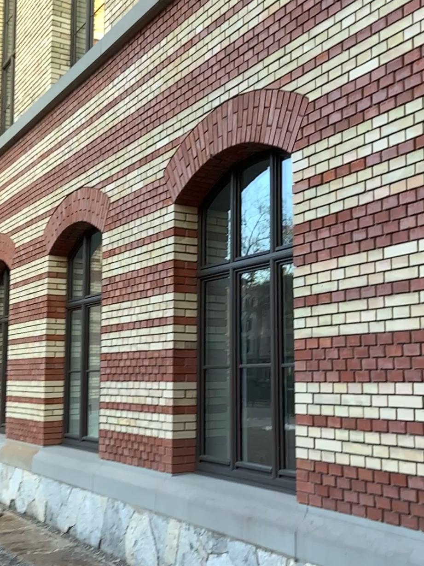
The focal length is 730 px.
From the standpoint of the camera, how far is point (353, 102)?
4.46 meters

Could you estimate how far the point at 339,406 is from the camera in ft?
14.3

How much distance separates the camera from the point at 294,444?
4741 mm

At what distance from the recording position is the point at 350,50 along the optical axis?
14.8ft

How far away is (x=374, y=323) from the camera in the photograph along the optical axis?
164 inches

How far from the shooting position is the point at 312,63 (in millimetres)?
4825

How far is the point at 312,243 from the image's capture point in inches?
186

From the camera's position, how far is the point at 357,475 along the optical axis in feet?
13.8
